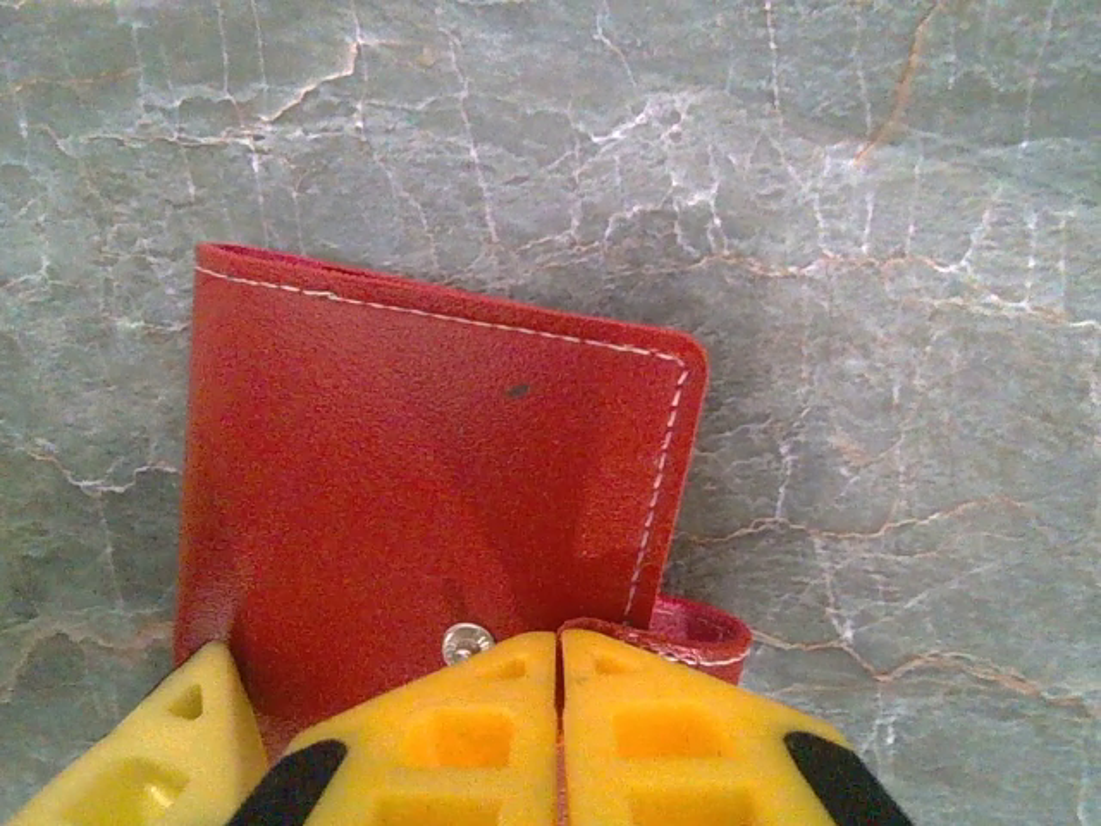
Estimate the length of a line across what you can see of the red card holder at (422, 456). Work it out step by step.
Real size ≈ 7.3 cm
Edge pixels: (185, 490), (673, 517)
Size in the image = sqrt((673 - 185)^2 + (517 - 490)^2) = 489 px
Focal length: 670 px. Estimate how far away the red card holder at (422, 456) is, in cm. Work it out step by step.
Depth = focal length * real size / size in the image = 670 * 7.3 / 489 = 10.0 cm
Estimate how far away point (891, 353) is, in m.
0.098
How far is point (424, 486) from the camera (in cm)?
9.5
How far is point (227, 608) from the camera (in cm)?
10.4
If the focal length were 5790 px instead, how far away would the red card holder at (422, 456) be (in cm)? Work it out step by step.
Depth = focal length * real size / size in the image = 5790 * 7.3 / 489 = 86.4 cm
